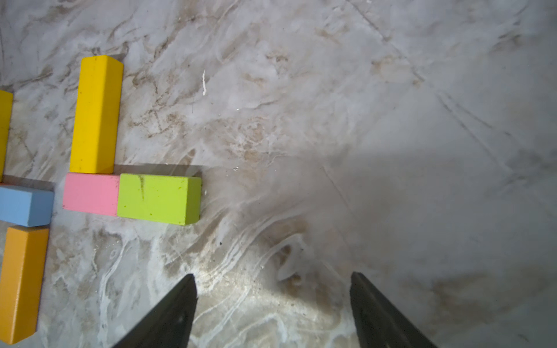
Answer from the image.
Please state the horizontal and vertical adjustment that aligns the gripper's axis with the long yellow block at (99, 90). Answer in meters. left 0.141, up 0.073
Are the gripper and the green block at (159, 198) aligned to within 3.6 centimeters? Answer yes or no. No.
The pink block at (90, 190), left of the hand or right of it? left
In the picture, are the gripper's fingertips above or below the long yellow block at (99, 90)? Below.
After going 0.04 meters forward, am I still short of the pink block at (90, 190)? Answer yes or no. Yes.
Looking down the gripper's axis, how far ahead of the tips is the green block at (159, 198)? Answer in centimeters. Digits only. 4.8
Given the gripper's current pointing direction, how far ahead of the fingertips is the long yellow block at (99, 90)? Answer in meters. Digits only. 0.103
